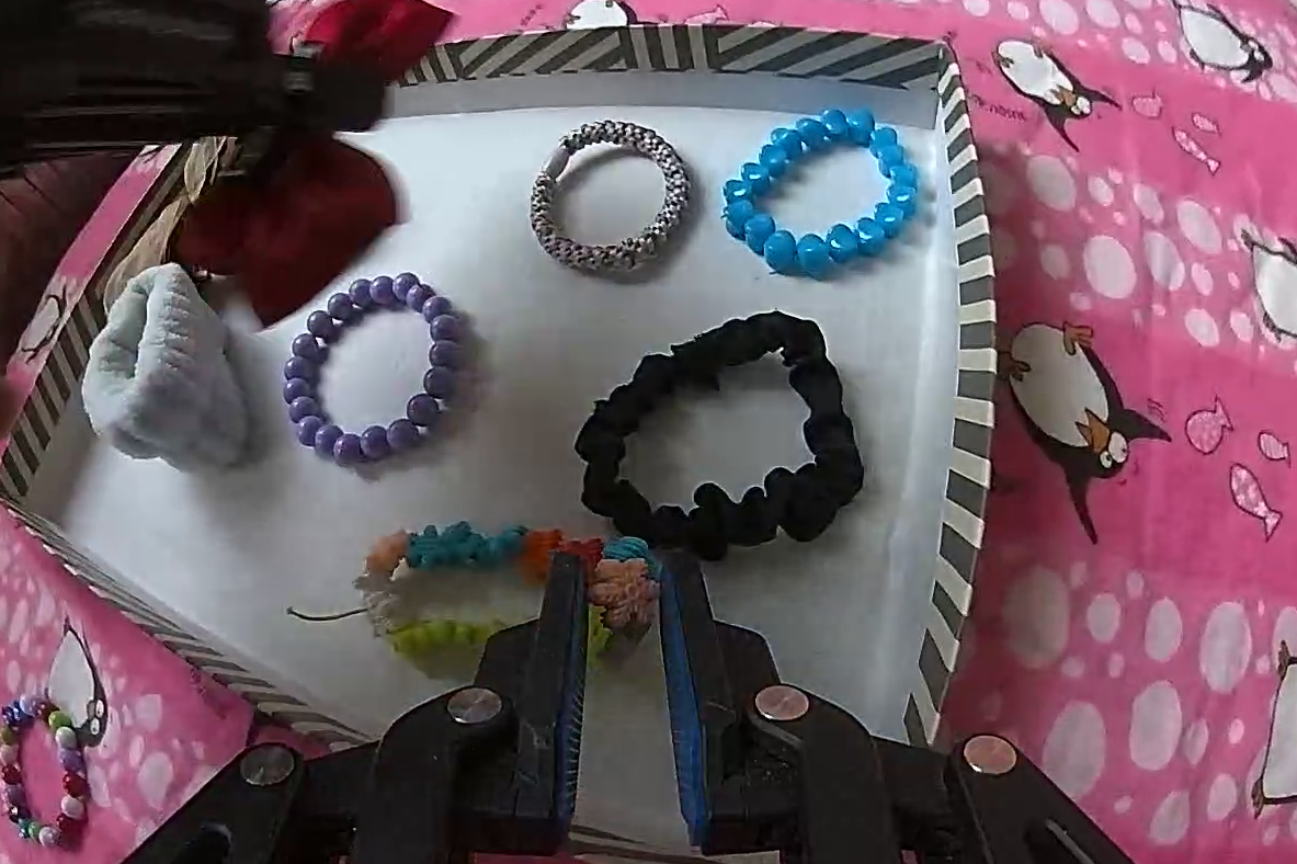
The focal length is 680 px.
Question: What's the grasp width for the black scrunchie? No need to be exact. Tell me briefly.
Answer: A grasp on the black scrunchie requires a jaw opening of about 63 millimetres.

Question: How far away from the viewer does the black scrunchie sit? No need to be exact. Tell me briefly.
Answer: The black scrunchie is at a depth of 144 millimetres.

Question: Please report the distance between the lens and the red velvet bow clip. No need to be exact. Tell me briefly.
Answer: From the viewpoint of this photo, the red velvet bow clip is 147 millimetres away.

